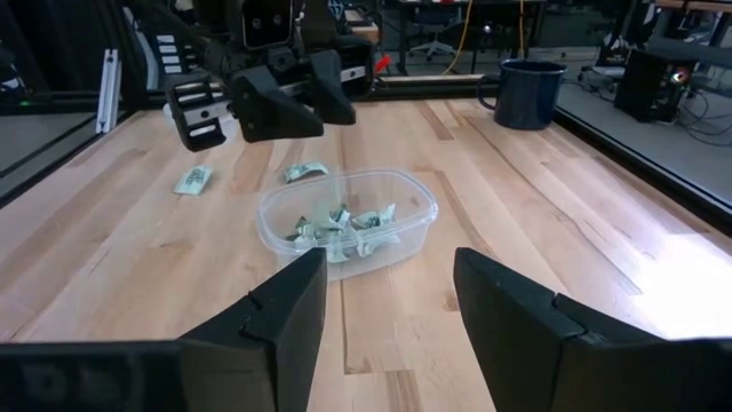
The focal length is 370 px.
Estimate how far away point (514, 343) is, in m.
0.07
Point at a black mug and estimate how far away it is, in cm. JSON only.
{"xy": [530, 80], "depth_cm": 54.4}
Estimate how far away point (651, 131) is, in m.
2.53
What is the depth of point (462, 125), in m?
0.59
